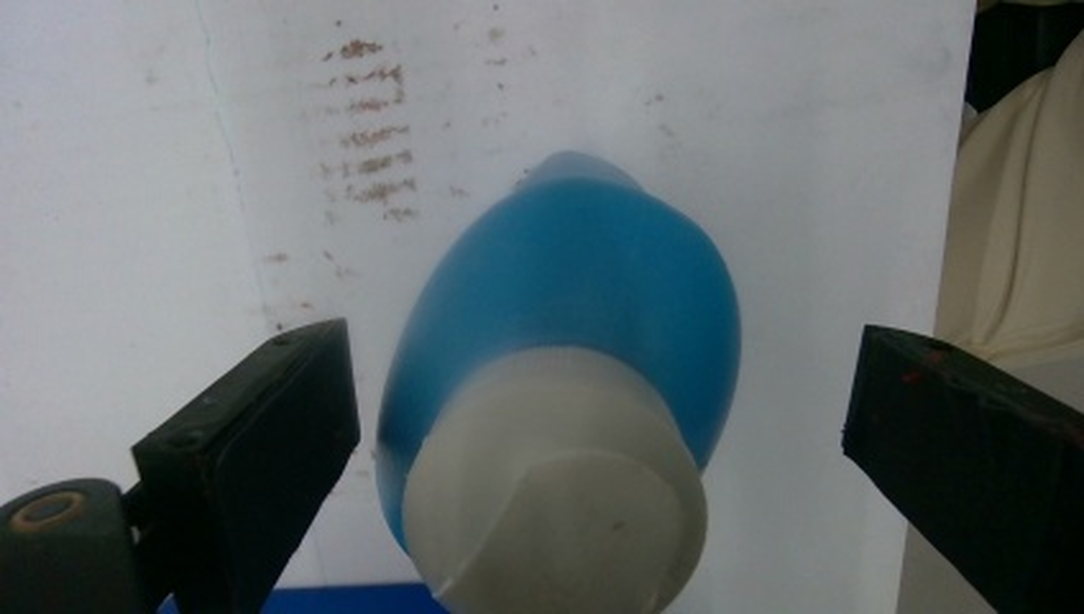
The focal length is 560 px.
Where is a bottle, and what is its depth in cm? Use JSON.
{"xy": [563, 377], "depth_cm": 6.2}
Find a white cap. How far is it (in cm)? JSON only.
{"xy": [556, 507], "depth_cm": 5.0}
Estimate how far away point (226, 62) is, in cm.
22.2
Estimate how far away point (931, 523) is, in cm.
7.7
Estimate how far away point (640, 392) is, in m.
0.056
